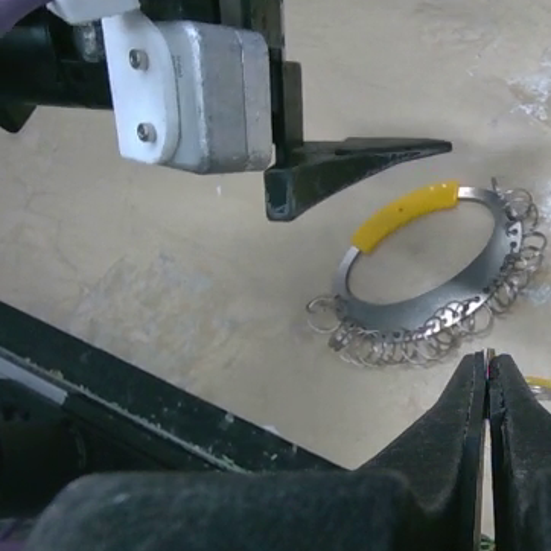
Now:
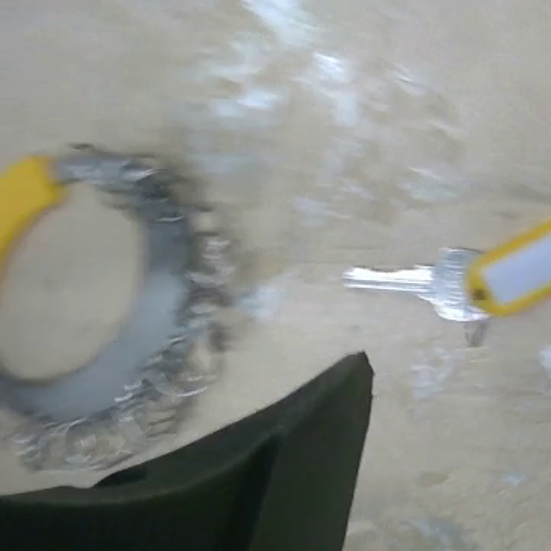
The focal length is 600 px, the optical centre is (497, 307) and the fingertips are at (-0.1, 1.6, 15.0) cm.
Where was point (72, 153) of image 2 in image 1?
[480, 185]
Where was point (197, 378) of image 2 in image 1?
[474, 330]
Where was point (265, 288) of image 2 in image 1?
[547, 287]
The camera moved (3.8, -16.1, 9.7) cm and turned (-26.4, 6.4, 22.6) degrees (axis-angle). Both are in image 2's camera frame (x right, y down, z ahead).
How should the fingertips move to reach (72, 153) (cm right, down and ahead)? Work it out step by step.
Same point in image 1: (480, 185)
Lens distortion: small
Without the rotation = (480, 185) rotated by (26.4, -6.4, -22.6) degrees = (280, -119)
Parallax in y = -119 - 153 = -272 px
Pixels from centre = -119 - 307 = -426 px
Depth = (focal length * move down - pixels from centre * move ahead) / parallax = (600 * (-16.1) - (-426) * 9.7) / (-272) = (-9660 - (-4132.2)) / (-272) = -5527.8 / (-272) = 20.3 cm
Right of the camera ~ -14.6 cm
Down from the camera ~ -5.3 cm
Offset = (right, down, depth) - fingertips = (-14.6, -5.3, 20.3) - (-0.1, 1.6, 15.0) = (-14.5, -6.9, 5.3) cm
Would the fingertips close on that exact spot? no
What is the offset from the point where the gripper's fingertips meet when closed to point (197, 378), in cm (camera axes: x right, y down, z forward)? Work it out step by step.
Same point in image 1: (474, 330)
Lens distortion: small
Without the rotation = (474, 330) rotated by (26.4, -6.4, -22.6) degrees = (355, 66)
Parallax in y = 66 - 378 = -312 px
Pixels from centre = 66 - 307 = -241 px
Depth = (focal length * move down - pixels from centre * move ahead) / parallax = (600 * (-16.1) - (-241) * 9.7) / (-312) = (-9660 - (-2337.7)) / (-312) = -7322.3 / (-312) = 23.5 cm
Right of the camera ~ -11.9 cm
Down from the camera ~ 2.8 cm
Offset = (right, down, depth) - fingertips = (-11.9, 2.8, 23.5) - (-0.1, 1.6, 15.0) = (-11.8, 1.2, 8.5) cm
Would the fingertips close on that exact spot? no
